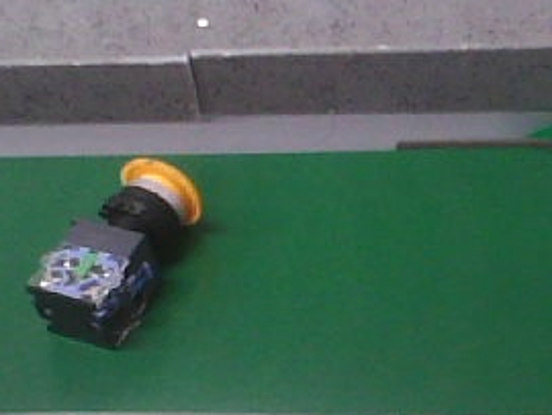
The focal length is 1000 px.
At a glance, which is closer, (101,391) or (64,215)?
(101,391)

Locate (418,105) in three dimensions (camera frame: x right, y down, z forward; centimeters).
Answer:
(7.2, -5.2, 50.5)

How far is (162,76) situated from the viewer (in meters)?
0.502

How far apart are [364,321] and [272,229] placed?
2.58 inches

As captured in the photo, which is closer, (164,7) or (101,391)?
(101,391)

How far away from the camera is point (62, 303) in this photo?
386 mm

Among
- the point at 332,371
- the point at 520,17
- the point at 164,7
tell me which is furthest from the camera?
the point at 164,7

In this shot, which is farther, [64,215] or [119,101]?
[119,101]

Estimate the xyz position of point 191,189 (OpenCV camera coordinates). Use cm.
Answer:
(-3.7, -0.8, 43.7)

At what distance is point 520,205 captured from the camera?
43.1 centimetres

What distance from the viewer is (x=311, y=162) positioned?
0.463 metres

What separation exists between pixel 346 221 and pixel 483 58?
114 millimetres

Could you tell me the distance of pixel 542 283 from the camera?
0.399m

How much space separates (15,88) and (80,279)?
0.546 ft

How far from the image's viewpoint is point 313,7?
1.698 feet

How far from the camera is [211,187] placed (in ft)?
1.504

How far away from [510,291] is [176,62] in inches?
7.94

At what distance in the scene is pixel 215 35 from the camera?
0.507 metres

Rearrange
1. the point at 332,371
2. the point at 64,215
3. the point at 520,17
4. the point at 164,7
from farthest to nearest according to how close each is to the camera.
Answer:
the point at 164,7
the point at 520,17
the point at 64,215
the point at 332,371

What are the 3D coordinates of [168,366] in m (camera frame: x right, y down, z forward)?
(-0.041, 0.061, 0.389)

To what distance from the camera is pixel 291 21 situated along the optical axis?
0.510 metres

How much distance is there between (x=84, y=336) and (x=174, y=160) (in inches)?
4.26

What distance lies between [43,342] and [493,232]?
189mm
